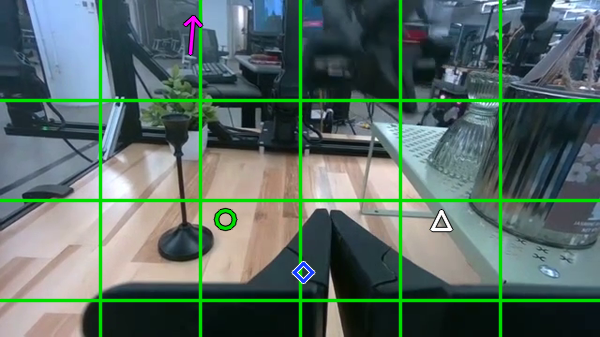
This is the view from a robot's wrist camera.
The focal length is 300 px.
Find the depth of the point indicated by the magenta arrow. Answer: 3807 millimetres
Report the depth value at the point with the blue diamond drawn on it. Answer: 63 millimetres
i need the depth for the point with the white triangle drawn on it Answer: 221 millimetres
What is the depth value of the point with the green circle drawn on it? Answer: 456 millimetres
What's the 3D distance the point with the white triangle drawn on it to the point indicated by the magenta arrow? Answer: 4340 millimetres
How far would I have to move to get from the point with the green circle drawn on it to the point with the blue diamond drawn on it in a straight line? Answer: 413 millimetres
